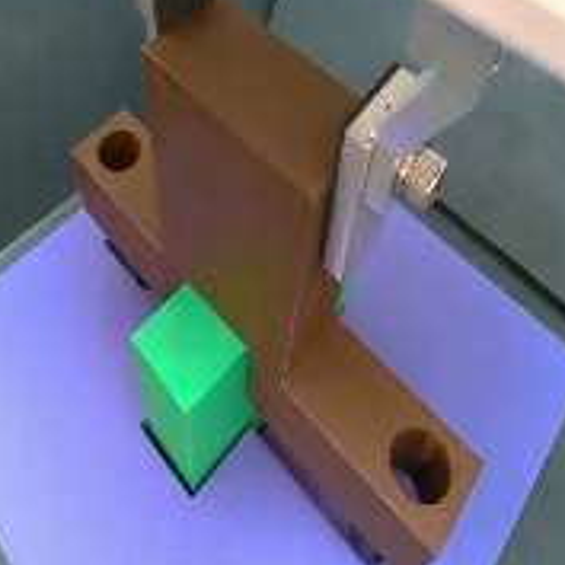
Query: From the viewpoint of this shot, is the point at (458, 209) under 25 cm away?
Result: No
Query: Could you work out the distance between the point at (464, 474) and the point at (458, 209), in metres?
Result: 0.214 m
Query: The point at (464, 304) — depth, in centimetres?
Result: 25.9 cm
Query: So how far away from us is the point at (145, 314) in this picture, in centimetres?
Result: 23.7 cm
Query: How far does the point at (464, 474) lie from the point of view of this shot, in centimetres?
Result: 16.5 cm
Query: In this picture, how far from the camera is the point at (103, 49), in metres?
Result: 0.322 m
